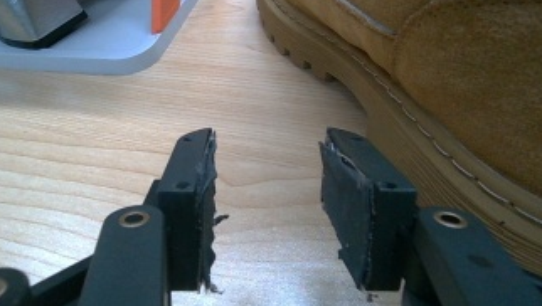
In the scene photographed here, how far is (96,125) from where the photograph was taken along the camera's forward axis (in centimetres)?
19.9

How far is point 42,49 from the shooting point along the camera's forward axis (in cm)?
23.5

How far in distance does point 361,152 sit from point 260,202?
7.8 cm

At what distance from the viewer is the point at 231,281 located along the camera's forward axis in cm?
13.8

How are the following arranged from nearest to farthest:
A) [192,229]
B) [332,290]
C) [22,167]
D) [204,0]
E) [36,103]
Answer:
[192,229]
[332,290]
[22,167]
[36,103]
[204,0]

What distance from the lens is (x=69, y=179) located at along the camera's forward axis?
17.5 centimetres

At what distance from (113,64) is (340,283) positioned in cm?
18.5

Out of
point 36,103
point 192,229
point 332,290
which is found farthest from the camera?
point 36,103

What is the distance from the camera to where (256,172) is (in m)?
0.172

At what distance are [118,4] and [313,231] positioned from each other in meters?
0.241

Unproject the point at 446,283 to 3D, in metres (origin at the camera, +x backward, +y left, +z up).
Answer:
(-0.061, -0.027, -0.020)

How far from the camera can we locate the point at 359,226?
0.082 m

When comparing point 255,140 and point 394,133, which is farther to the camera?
point 255,140

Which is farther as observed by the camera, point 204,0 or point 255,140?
point 204,0

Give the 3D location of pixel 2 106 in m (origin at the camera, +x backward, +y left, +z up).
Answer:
(-0.215, 0.171, 0.029)

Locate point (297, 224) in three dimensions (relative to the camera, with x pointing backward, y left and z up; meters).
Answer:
(-0.153, -0.010, -0.029)

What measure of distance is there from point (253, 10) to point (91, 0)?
0.453 feet

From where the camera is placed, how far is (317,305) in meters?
0.132

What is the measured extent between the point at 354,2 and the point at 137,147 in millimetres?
124

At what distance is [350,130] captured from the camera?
7.32 inches

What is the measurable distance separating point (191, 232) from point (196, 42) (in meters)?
0.200

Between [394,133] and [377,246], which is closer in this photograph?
[377,246]

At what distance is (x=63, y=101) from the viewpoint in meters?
0.215
